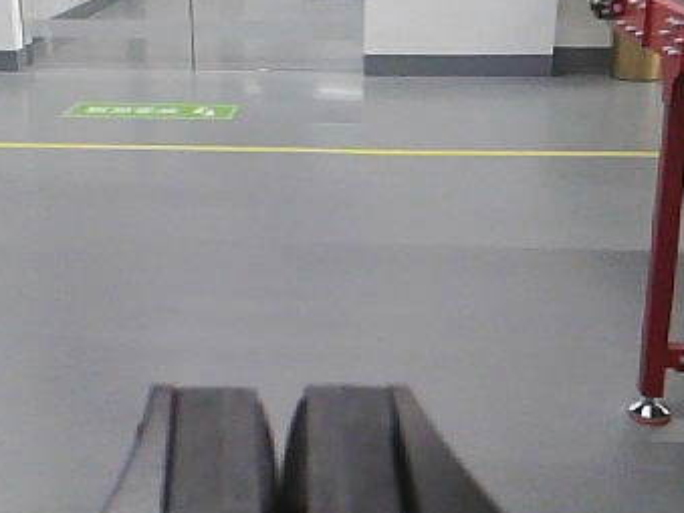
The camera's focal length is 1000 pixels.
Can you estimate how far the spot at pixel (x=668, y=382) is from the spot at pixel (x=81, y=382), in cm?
120
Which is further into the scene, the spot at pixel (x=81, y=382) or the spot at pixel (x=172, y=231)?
spot at pixel (x=172, y=231)
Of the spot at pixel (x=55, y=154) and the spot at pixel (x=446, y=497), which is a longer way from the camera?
spot at pixel (x=55, y=154)
